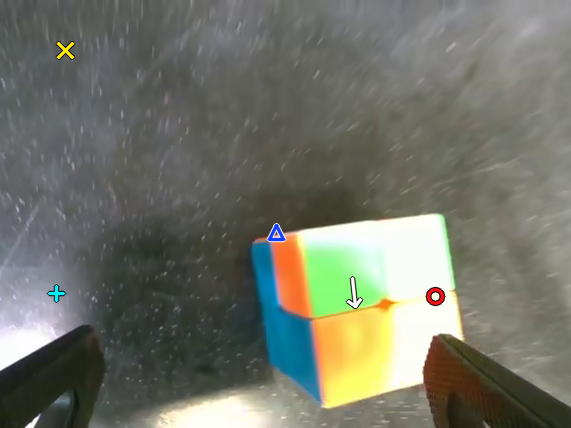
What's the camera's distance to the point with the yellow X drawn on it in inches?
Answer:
The camera depth at the point with the yellow X drawn on it is 5.7 in.
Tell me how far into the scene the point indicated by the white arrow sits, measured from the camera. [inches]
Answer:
The point indicated by the white arrow appears at a camera distance of 4.5 in.
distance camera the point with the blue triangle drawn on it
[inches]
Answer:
The image puts the point with the blue triangle drawn on it at a depth of 6.4 in.
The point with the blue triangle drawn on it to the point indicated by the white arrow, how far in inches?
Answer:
The estimated distance from the point indicated by the white arrow to the point with the blue triangle drawn on it is 2.2 in.
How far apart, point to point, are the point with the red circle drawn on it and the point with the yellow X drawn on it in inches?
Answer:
The Euclidean distance from the point with the red circle drawn on it to the point with the yellow X drawn on it measures 6.3 in.
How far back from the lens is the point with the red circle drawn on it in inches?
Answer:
The point with the red circle drawn on it sits 4.9 in from the camera.
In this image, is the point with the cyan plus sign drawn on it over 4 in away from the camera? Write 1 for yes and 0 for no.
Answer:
1
